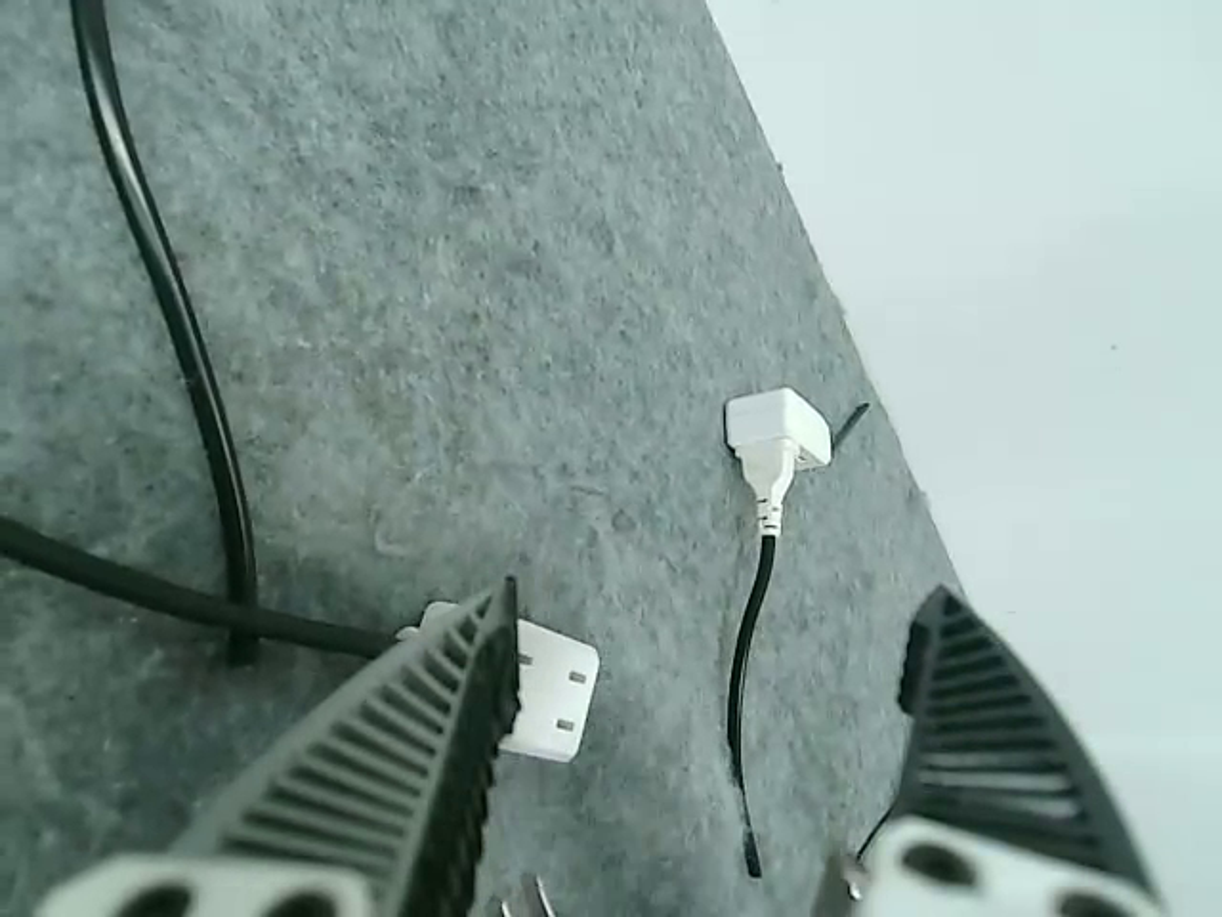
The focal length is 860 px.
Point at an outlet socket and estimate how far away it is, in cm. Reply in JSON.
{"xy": [545, 694], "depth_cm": 20.8}
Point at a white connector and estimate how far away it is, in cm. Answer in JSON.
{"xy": [778, 432], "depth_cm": 33.8}
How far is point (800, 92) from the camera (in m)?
0.42
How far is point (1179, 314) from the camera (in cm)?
43.1
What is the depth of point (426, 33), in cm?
23.6
